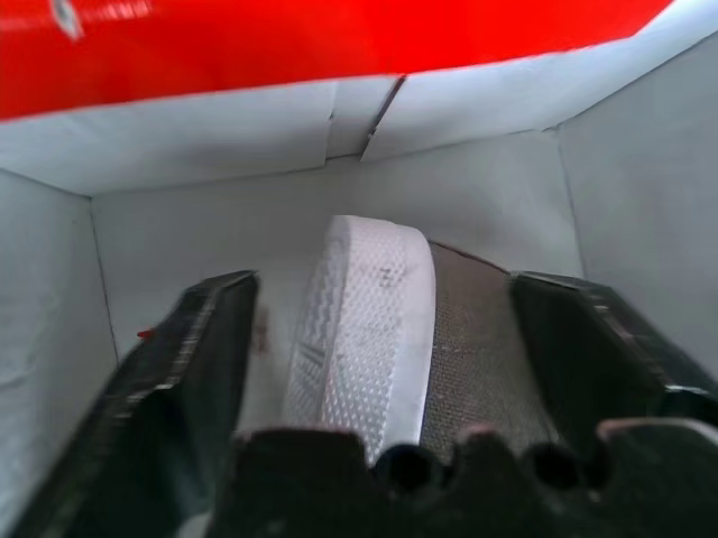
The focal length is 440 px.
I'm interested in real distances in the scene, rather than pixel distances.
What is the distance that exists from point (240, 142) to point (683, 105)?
0.106 metres

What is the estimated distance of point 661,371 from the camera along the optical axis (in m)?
0.062

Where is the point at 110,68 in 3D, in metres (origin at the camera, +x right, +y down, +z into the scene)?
(-0.034, -0.028, 0.062)

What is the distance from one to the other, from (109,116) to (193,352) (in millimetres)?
43

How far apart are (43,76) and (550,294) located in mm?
92

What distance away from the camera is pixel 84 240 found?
4.41 inches

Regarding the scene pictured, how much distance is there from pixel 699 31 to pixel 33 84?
4.91 inches

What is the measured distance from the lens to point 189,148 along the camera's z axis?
0.310 feet

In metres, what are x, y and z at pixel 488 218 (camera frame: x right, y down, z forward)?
(0.041, -0.015, 0.134)

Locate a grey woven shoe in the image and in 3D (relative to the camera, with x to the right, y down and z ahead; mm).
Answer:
[478,358], at (30, 21, 105)

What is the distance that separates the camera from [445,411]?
0.095 m

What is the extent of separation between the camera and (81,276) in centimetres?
10.9

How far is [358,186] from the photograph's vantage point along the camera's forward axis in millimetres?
127

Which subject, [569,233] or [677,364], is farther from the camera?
[569,233]

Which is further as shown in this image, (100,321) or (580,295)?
(100,321)

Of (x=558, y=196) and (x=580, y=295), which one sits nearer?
(x=580, y=295)

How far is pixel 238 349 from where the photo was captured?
0.084 m

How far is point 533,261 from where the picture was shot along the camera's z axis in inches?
5.26
